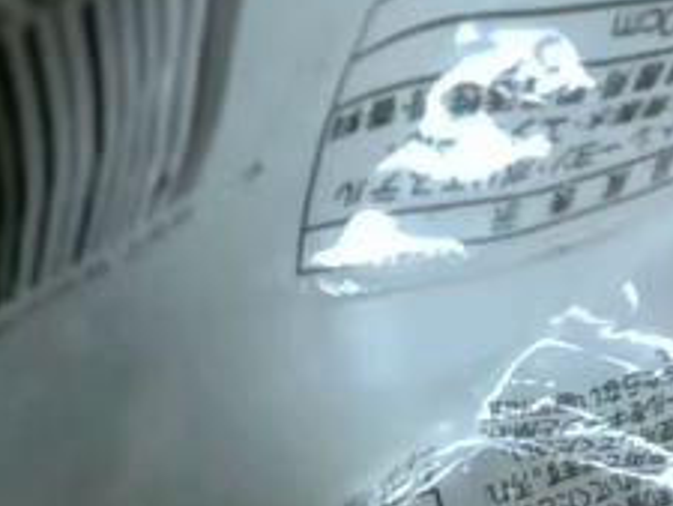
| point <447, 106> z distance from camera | 0.092 meters |
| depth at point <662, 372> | 0.128 meters |
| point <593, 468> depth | 0.126 meters |
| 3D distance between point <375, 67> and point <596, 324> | 0.051 meters |
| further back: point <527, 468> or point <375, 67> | Point <527, 468> |
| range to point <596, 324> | 0.121 meters |
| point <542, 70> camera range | 0.095 meters |
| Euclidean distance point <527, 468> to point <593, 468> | 0.011 meters |
